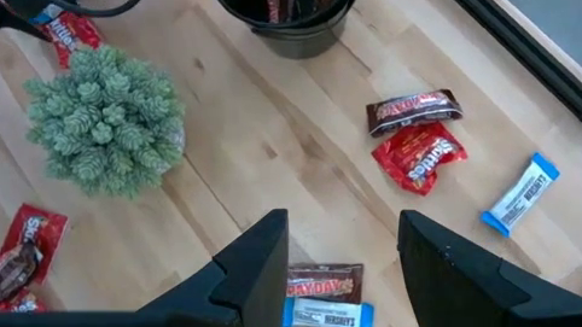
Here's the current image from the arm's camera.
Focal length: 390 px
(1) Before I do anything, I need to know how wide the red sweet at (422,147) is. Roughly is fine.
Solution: roughly 0.08 m
